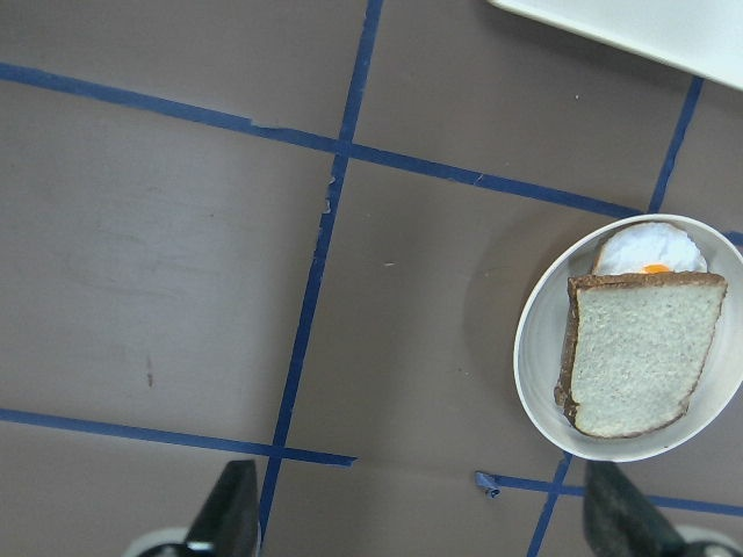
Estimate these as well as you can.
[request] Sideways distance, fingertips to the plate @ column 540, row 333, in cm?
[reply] 11.3 cm to the right
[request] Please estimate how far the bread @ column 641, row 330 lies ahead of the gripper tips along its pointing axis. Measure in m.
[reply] around 0.226 m
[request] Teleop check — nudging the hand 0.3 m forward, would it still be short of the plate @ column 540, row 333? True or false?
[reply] false
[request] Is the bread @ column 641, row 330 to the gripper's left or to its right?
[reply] right
